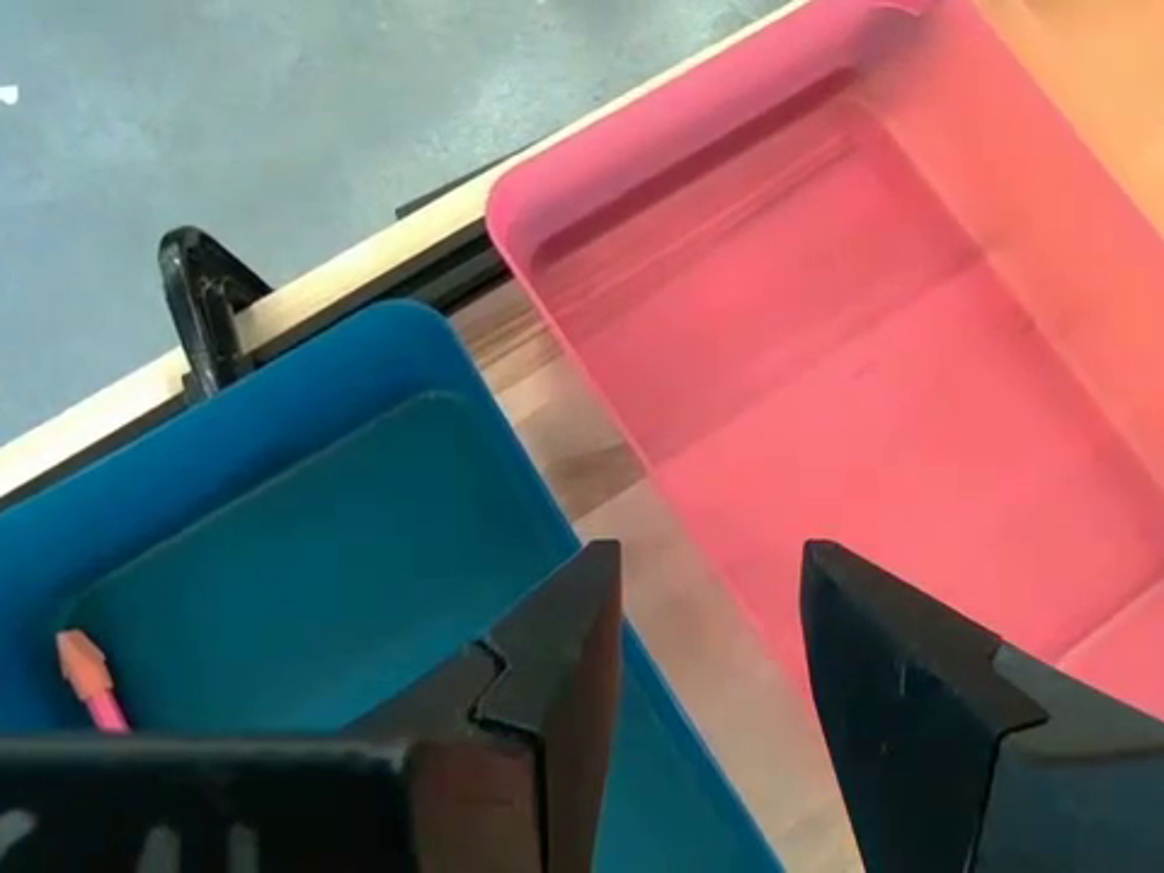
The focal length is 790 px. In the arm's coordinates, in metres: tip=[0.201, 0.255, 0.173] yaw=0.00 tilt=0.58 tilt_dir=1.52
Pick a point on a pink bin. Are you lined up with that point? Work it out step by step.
Pink bin: pixel (903, 343)
Where the gripper would land: (664, 611)
Offset right in the image ≈ 0.095 m
Offset up in the image ≈ 0.105 m
Image right, in the arm's axes = (cos(yaw), sin(yaw)) = (cos(0.00), sin(0.00)) = (1.000, 0.000)
Image up, in the arm's axes = (-sin(yaw), cos(yaw)) = (0.000, 1.000)
Move = offset right × image right + offset up × image up = 0.095 × (1.000, 0.000) + 0.105 × (0.000, 1.000) = (0.095, 0.105) m
Target = tip + move = (0.201, 0.255) + (0.095, 0.105) = (0.296, 0.360) m
Distance to move = √(0.095² + 0.105²) = 0.142 m
Lined up (within 0.02 m)? 0.142 ≥ 0.02, so no
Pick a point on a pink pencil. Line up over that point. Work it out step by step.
Pink pencil: pixel (83, 665)
Where the gripper would land: (664, 611)
Offset right in the image ≈ -0.205 m
Offset up in the image ≈ -0.020 m
Image right, in the arm's axes = (cos(yaw), sin(yaw)) = (cos(0.00), sin(0.00)) = (1.000, 0.000)
Image up, in the arm's axes = (-sin(yaw), cos(yaw)) = (0.000, 1.000)
Move = offset right × image right + offset up × image up = -0.205 × (1.000, 0.000) + (-0.020) × (0.000, 1.000) = (-0.205, -0.020) m
Target = tip + move = (0.201, 0.255) + (-0.205, -0.020) = (-0.004, 0.235) m
Distance to move = √((-0.205)² + (-0.020)²) = 0.206 m
Lined up already (within 0.02 m)? 0.206 ≥ 0.02, so no
